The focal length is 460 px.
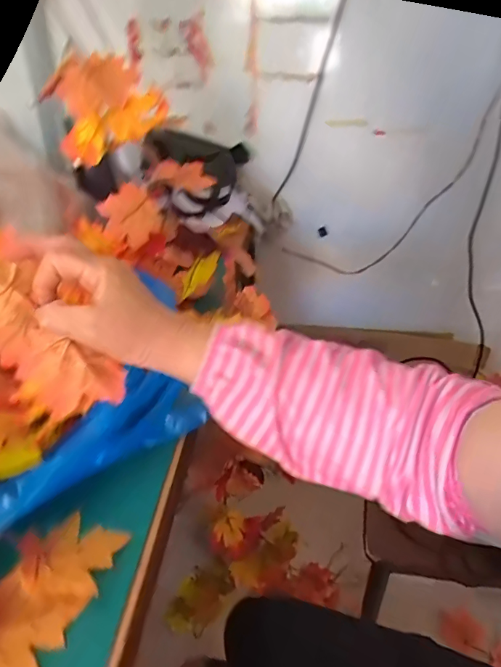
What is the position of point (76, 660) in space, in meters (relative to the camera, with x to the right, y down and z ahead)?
(-0.126, 0.238, 0.333)

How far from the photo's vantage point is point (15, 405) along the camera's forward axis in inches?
18.07

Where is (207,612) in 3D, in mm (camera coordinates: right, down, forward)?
(-96, 623, 1022)

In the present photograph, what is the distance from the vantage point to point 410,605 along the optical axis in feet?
3.446

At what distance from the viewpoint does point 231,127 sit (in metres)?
1.115

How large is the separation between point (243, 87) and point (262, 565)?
3.625 ft

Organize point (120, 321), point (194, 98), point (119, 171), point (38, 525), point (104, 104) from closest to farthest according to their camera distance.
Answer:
point (120, 321) < point (38, 525) < point (104, 104) < point (119, 171) < point (194, 98)

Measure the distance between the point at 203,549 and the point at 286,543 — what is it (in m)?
0.207

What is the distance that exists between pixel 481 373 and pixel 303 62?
36.26 inches

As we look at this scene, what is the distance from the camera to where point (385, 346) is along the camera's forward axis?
4.335 feet

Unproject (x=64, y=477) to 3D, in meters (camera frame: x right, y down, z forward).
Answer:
(-0.156, 0.121, 0.385)

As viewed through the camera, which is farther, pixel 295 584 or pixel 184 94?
pixel 184 94

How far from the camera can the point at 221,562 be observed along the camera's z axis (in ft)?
3.565

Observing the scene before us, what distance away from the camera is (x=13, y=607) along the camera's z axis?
330 millimetres

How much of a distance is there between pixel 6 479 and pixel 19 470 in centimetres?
1.2

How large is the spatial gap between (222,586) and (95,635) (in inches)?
31.60

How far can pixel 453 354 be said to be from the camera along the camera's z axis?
126.6 cm

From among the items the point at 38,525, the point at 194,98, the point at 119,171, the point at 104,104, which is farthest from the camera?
the point at 194,98

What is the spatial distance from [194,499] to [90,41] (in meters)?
1.024

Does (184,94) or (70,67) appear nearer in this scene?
(70,67)

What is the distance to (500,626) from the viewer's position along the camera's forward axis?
0.985 meters

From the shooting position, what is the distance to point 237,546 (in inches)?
42.71

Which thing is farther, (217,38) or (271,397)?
(217,38)
